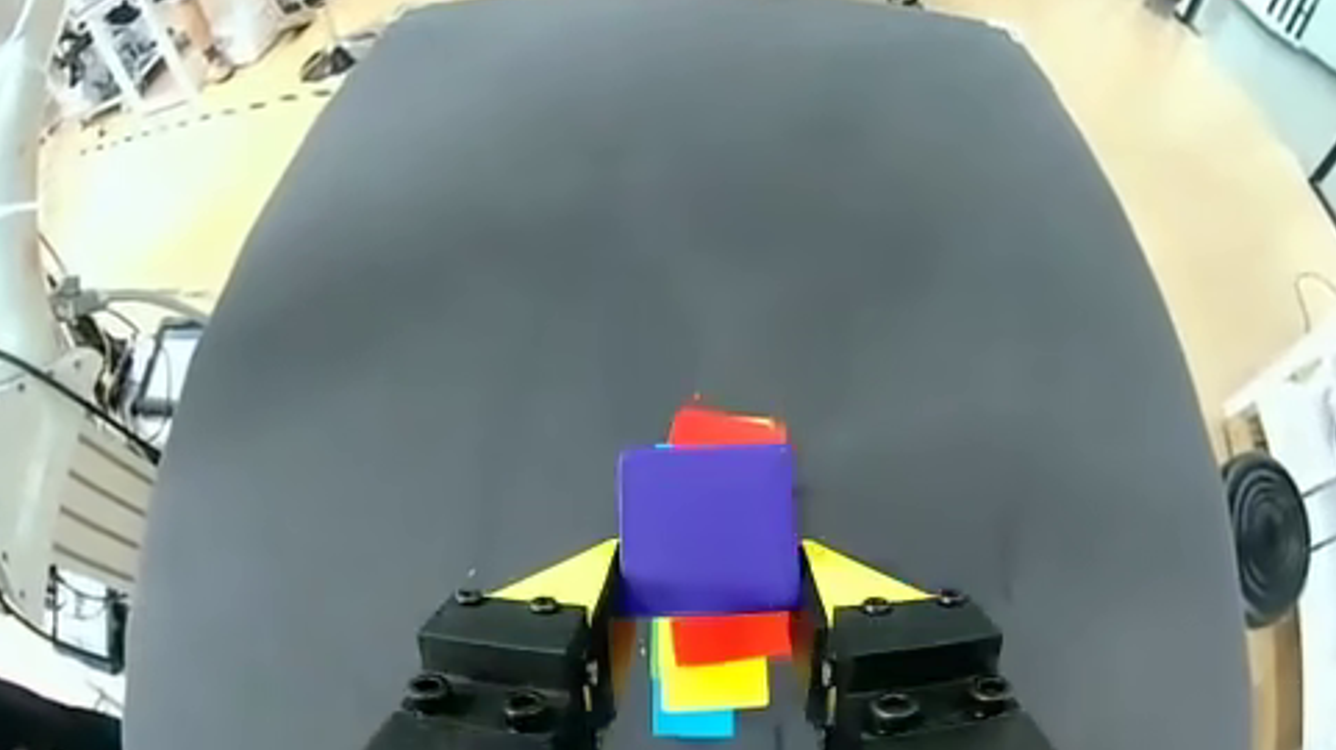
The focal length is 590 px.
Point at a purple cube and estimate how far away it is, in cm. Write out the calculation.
Location: (709, 537)
Opposite edges: (621, 532), (796, 528)
Span in pixels = √((796 − 621)² + (532 − 528)²) = 175 px
Physical span ≈ 2.9 cm
Distance = focal length × physical span ÷ span in pixels = 590 × 2.9 ÷ 175 = 9.8 cm
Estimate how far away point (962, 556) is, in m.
0.25
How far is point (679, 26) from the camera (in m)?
0.47
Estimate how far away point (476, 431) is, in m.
0.27
